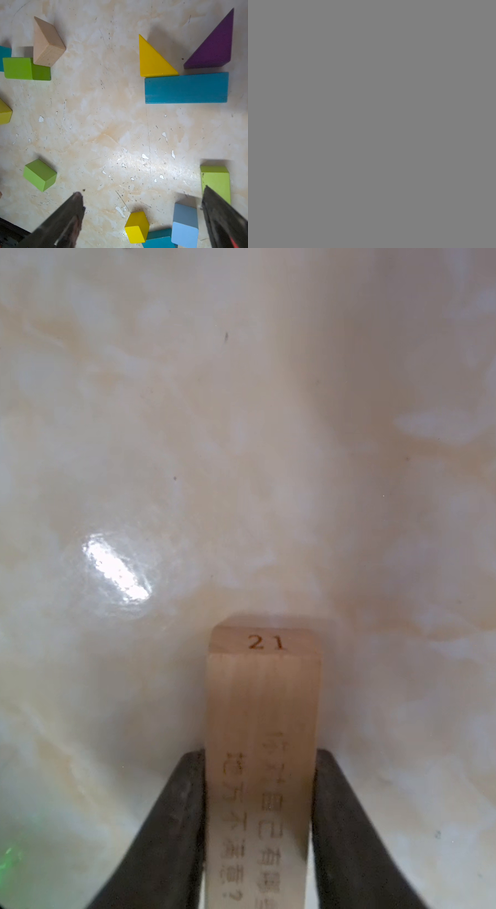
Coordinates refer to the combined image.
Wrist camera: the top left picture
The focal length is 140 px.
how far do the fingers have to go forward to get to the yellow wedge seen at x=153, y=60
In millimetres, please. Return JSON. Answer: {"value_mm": 98}
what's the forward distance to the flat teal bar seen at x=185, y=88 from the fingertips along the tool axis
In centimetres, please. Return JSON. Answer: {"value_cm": 9.2}
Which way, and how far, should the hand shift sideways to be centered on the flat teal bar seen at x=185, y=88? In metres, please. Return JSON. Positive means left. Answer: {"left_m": -0.046}
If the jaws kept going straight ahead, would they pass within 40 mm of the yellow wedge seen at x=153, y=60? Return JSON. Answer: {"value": false}
